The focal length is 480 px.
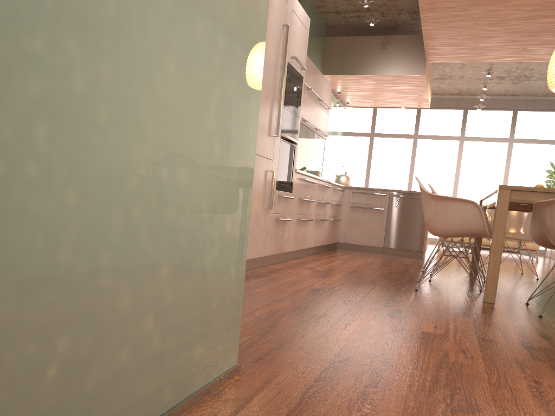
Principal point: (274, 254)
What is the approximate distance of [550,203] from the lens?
117 inches

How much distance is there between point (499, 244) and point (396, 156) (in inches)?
338

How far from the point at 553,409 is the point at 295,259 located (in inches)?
141

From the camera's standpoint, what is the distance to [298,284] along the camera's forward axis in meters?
3.33

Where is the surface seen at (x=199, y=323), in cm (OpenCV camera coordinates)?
(-19, 18, 122)

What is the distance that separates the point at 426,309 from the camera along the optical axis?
2.87 m

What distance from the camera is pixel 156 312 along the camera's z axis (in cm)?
103

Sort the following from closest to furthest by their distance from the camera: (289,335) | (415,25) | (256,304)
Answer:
(289,335)
(256,304)
(415,25)

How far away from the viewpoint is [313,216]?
17.6ft

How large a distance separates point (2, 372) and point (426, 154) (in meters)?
11.5

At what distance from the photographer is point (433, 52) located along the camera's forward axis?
256 inches

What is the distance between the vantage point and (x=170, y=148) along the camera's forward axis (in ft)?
3.29

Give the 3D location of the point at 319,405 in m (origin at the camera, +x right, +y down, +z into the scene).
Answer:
(0.12, 0.41, 1.31)

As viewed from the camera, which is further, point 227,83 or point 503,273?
point 503,273

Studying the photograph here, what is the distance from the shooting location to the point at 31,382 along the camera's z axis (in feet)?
2.39

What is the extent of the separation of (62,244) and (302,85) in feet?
13.4

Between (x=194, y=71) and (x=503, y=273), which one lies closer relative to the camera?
(x=194, y=71)

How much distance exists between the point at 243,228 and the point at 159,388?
535 millimetres

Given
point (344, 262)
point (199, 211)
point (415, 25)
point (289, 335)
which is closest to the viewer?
point (199, 211)

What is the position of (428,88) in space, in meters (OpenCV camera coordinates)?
(2.58, -2.78, 8.00)

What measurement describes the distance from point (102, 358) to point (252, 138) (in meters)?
0.78

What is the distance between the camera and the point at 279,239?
4.38 meters

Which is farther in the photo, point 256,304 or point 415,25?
point 415,25
